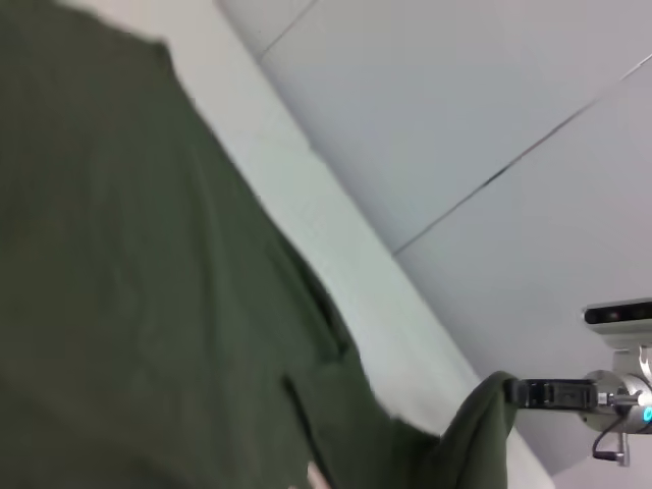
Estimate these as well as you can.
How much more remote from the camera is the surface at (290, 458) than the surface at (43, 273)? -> ~6.3cm
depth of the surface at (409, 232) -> ~97.8cm
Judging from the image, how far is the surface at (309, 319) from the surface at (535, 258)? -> ~47.2cm
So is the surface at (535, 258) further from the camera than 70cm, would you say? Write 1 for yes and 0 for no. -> 1
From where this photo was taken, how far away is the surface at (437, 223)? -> ~96.1cm
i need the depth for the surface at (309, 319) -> ~57.1cm
